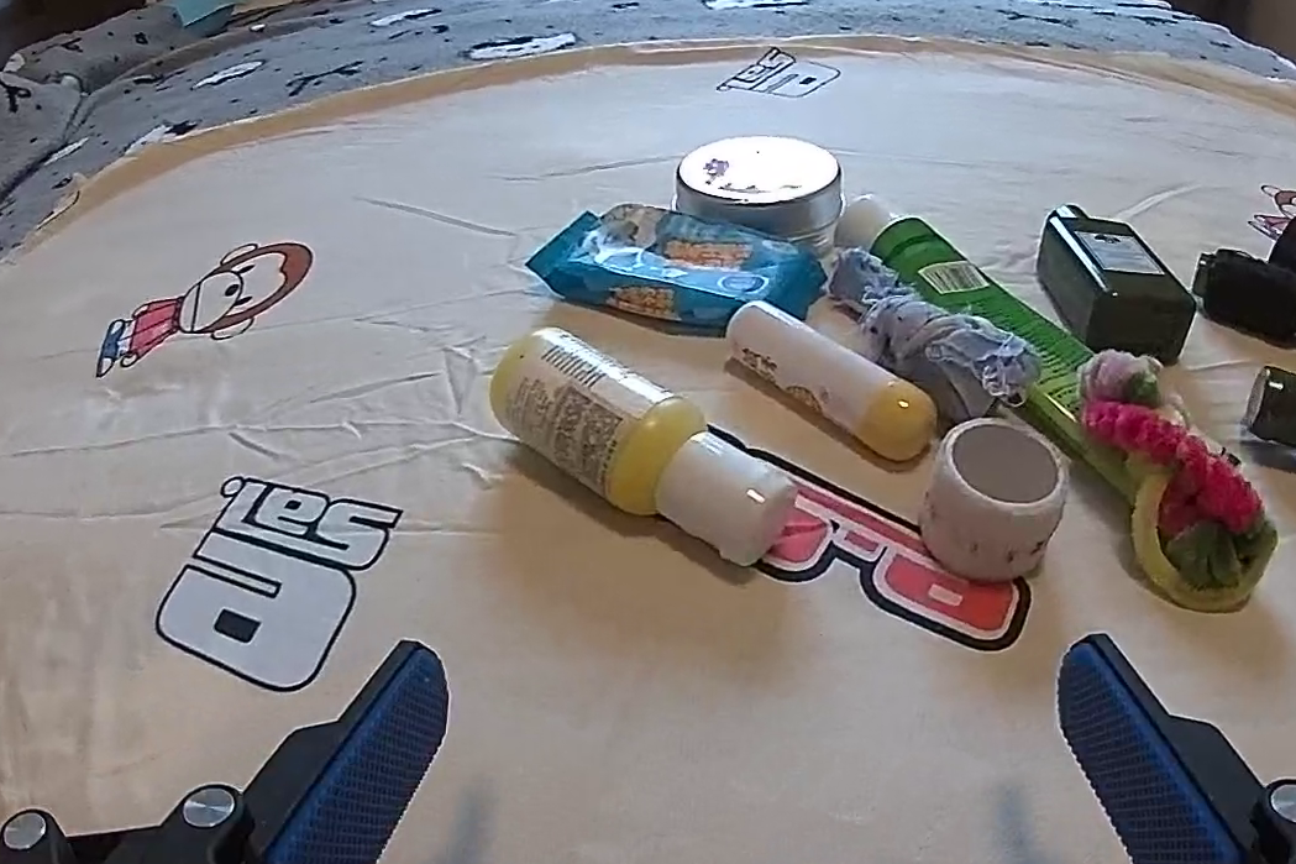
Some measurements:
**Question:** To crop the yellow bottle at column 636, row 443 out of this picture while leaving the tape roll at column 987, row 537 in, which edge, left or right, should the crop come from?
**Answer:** left

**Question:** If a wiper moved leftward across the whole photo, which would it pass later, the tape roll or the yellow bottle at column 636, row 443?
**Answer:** the yellow bottle

